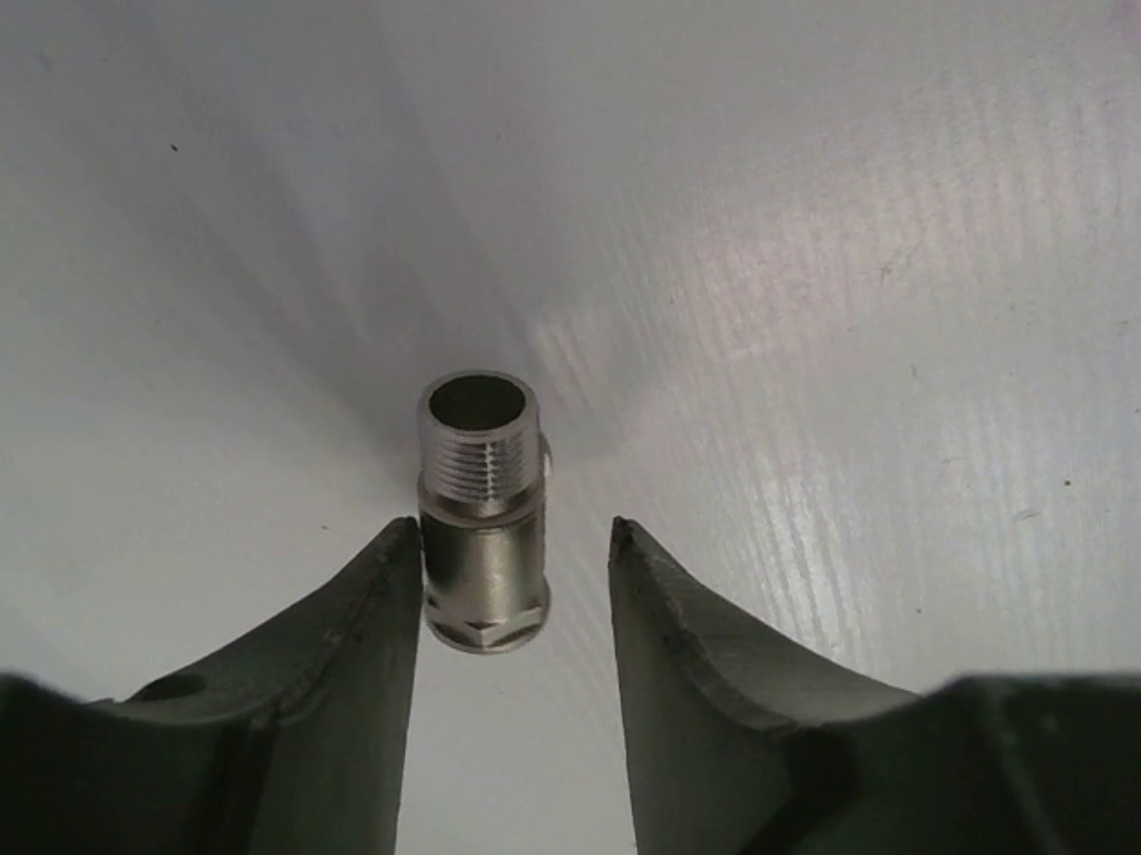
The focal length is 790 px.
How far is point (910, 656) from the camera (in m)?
0.201
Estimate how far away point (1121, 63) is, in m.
0.113
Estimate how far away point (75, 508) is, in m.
0.176
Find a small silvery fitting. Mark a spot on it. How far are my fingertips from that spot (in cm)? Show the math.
Where the fingertips would meet: at (516, 535), depth ≈ 14.9 cm
Small silvery fitting: at (479, 424), depth ≈ 12.4 cm
Ahead = object depth - fingertip depth = 12.4 - 14.9 = -2.5 cm
Right of the fingertips ≈ -0.6 cm
Down from the fingertips ≈ -2.0 cm
Total distance = √(ahead² + right² + down²) = √((-2.5)² + (-0.6)² + (-2.0)²) = 3.3 cm
